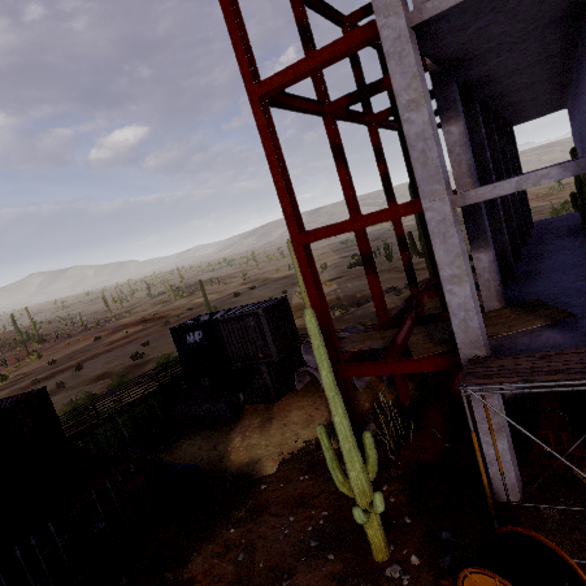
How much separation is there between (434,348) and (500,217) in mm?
7756

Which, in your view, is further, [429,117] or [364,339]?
[364,339]

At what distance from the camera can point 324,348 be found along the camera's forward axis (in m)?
9.15

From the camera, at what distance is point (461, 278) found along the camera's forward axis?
364 inches

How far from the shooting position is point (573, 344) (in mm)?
8853

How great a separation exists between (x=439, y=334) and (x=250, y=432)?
32.8ft

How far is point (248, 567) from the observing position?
11126mm

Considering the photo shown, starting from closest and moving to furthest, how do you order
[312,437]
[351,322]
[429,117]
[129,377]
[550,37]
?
[429,117]
[550,37]
[312,437]
[351,322]
[129,377]

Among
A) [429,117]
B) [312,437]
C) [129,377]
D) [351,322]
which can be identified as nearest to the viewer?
[429,117]

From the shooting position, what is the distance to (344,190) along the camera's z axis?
14.7m

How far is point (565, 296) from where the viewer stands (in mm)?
12139

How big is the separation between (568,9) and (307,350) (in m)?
16.2

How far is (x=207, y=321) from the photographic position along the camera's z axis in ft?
70.5

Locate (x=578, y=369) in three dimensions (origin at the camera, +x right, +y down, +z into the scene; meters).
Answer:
(5.37, 1.44, 7.26)

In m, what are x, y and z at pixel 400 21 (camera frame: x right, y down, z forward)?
(2.31, -5.73, 8.56)

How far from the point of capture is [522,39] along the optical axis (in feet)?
37.2

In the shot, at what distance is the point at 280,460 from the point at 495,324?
31.2 ft

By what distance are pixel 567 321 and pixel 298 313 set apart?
49558 mm

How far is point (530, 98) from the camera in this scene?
68.5 feet

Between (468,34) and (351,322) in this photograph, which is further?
(351,322)

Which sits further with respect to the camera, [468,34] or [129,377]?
[129,377]

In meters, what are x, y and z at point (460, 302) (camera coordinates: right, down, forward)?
(3.98, 0.22, 9.42)

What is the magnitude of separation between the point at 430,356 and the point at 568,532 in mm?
4824
